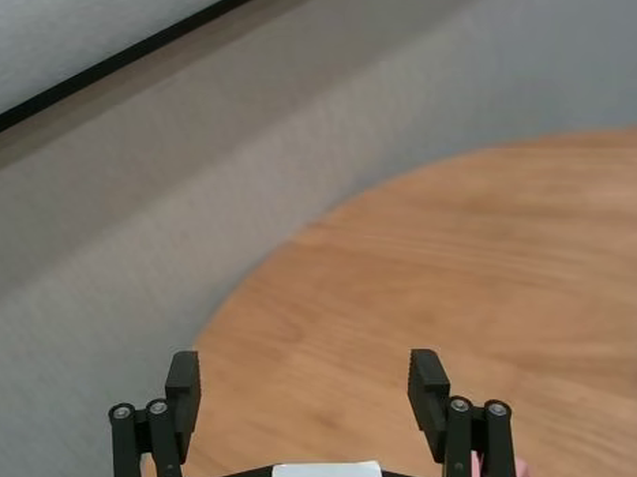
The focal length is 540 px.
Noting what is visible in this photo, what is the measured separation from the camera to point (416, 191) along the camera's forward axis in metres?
0.568

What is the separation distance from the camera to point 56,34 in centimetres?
36.8

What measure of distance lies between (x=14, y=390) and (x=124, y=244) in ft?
0.510

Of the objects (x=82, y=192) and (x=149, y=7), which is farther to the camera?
(x=82, y=192)

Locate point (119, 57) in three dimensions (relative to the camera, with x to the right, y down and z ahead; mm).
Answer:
(-152, -138, 392)

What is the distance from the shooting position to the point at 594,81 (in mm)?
850

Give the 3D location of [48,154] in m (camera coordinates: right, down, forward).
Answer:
(-0.215, -0.067, 0.406)

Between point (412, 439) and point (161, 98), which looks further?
point (161, 98)

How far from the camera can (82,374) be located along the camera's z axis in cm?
47.5

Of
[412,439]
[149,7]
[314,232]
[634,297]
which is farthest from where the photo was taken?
[314,232]

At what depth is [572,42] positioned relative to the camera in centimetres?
78.7

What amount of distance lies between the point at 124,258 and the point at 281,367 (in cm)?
17.2

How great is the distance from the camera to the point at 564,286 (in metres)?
0.405

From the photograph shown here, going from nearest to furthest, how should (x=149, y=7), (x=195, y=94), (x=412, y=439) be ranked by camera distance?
1. (x=412, y=439)
2. (x=149, y=7)
3. (x=195, y=94)

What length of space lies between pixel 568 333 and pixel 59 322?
15.65 inches

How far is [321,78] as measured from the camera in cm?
54.4

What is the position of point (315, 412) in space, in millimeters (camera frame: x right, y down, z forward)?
(-3, 123, 383)

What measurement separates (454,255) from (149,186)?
0.897 feet

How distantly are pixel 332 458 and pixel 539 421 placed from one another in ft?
0.418

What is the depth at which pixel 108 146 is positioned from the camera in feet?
1.422

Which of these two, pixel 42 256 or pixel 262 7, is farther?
pixel 262 7

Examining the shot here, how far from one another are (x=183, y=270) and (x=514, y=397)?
1.008 ft

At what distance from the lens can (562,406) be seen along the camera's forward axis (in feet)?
1.091
